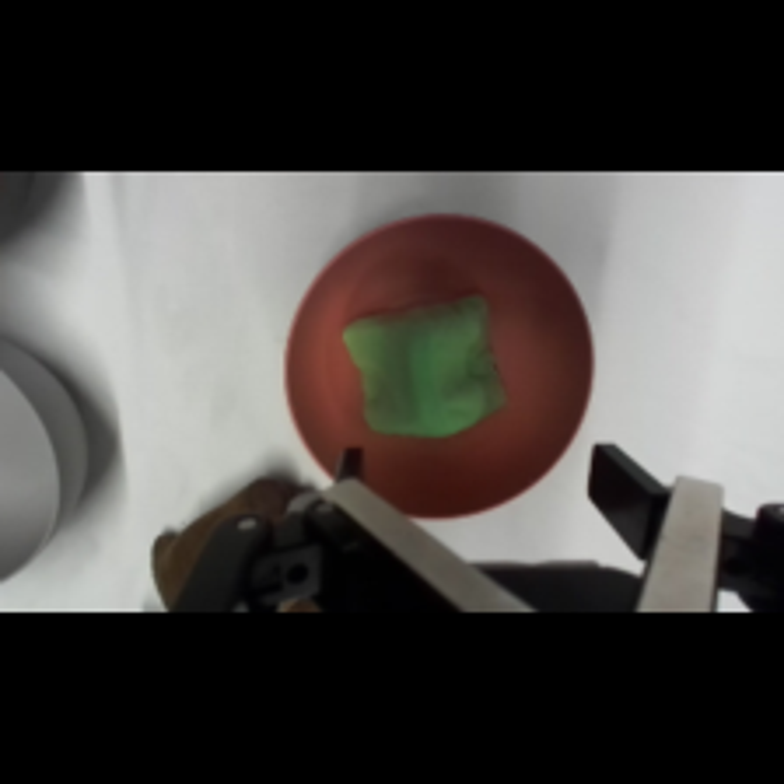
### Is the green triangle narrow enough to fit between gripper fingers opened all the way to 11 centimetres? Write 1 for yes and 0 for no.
1

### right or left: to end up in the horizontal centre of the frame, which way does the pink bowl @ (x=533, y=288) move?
left

